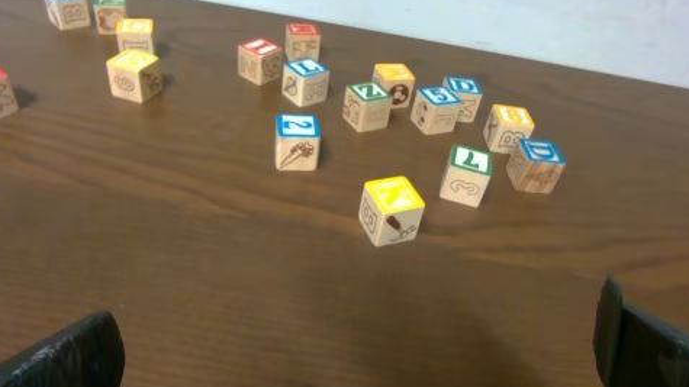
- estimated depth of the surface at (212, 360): 23cm
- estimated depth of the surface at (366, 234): 31cm
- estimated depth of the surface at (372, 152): 38cm
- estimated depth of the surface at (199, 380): 23cm
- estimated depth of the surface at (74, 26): 47cm
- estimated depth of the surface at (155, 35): 49cm
